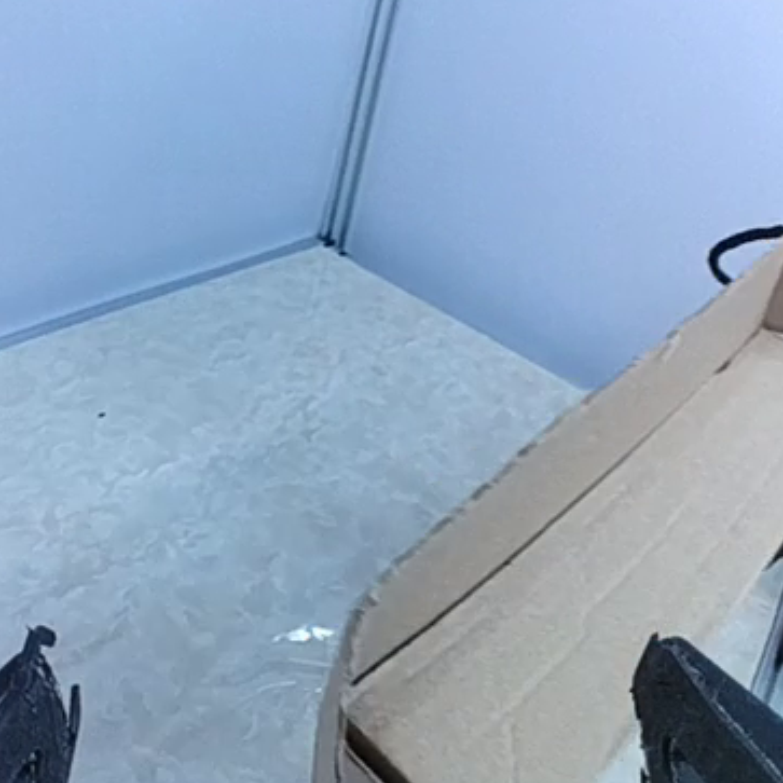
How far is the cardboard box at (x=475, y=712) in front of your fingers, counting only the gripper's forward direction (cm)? 4.2
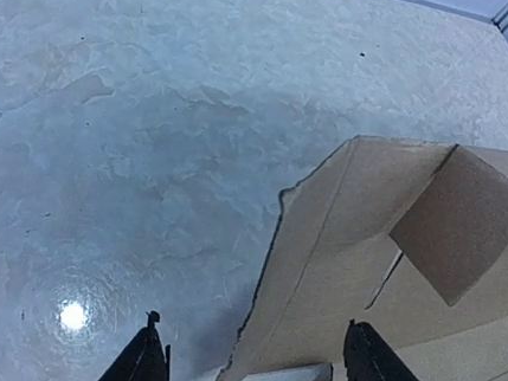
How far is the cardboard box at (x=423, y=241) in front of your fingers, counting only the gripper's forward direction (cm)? 7.7
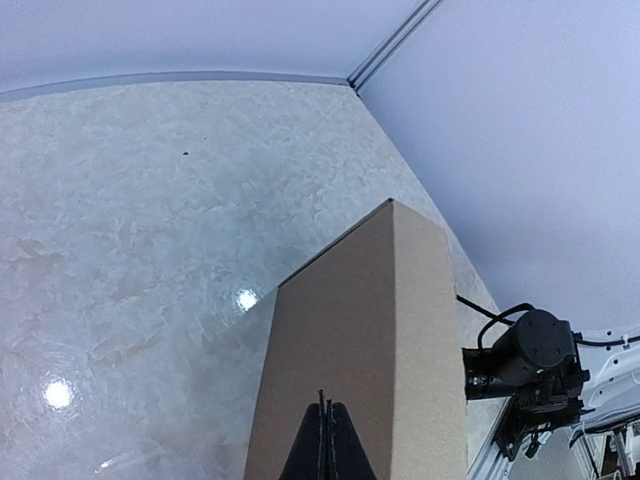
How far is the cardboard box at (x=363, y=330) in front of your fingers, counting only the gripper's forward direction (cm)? 11.3
